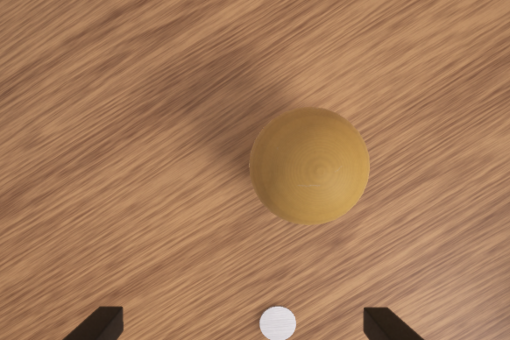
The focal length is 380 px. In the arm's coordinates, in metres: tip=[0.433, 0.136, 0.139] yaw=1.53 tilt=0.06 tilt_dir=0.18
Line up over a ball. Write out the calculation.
Ball: at (309, 166)
Spot straight below the gripper: (240, 244)
Error right in the image ≈ 0.032 m
Error up in the image ≈ 0.056 m
Image right, in the arm's axes = (cos(yaw), sin(yaw)) = (cos(1.53), sin(1.53)) = (0.041, 0.999)
Image up, in the arm's axes = (-sin(yaw), cos(yaw)) = (-0.999, 0.041)
Move = error right * image right + error up * image up = 0.032 * (0.041, 0.999) + 0.056 * (-0.999, 0.041) = (-0.055, 0.034) m
Target = tip + move = (0.433, 0.136) + (-0.055, 0.034) = (0.378, 0.170) m
Distance to move = sqrt((-0.055)^2 + 0.034^2) = 0.065 m
Lined up to begin with (within 0.02 m)? 0.065 >= 0.02, so no
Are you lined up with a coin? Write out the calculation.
Coin: at (277, 322)
Spot straight below the gripper: (240, 244)
Error right in the image ≈ 0.024 m
Error up in the image ≈ -0.053 m
Image right, in the arm's axes = (cos(yaw), sin(yaw)) = (cos(1.53), sin(1.53)) = (0.041, 0.999)
Image up, in the arm's axes = (-sin(yaw), cos(yaw)) = (-0.999, 0.041)
Move = error right * image right + error up * image up = 0.024 * (0.041, 0.999) + (-0.053) * (-0.999, 0.041) = (0.054, 0.022) m
Target = tip + move = (0.433, 0.136) + (0.054, 0.022) = (0.487, 0.158) m
Distance to move = sqrt(0.054^2 + 0.022^2) = 0.058 m
Lined up (within 0.02 m)? 0.058 >= 0.02, so no
